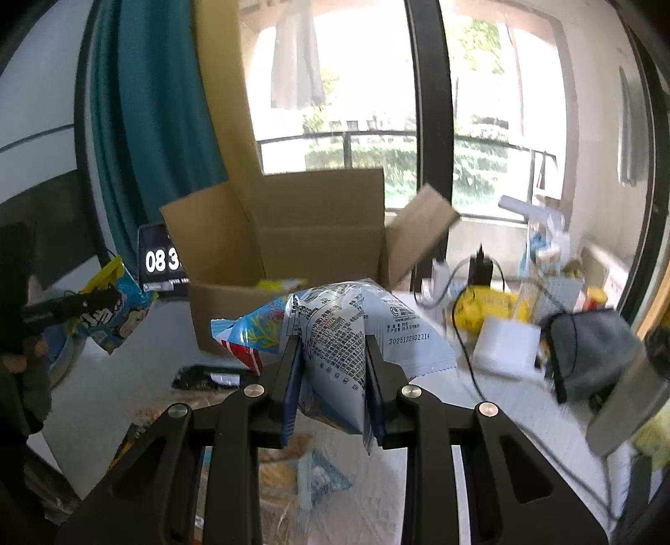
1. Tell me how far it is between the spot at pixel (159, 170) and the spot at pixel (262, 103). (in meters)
approximately 1.668 m
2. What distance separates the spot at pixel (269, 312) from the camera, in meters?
approximately 0.134 m
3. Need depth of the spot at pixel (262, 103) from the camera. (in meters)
approximately 1.685 m
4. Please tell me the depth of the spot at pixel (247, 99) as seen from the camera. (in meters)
approximately 0.386 m
